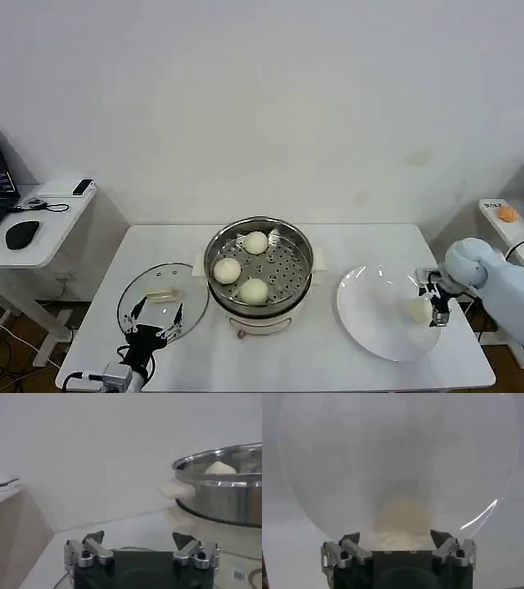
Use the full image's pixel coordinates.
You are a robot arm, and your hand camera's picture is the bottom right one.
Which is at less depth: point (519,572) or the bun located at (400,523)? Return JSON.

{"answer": "bun located at (400,523)"}

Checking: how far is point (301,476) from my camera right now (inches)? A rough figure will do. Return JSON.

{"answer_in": 9}

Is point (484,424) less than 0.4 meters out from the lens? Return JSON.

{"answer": true}

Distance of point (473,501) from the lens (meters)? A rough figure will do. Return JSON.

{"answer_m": 0.27}

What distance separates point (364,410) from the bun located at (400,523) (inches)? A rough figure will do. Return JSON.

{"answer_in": 6}

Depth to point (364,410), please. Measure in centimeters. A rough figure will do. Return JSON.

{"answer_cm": 23}

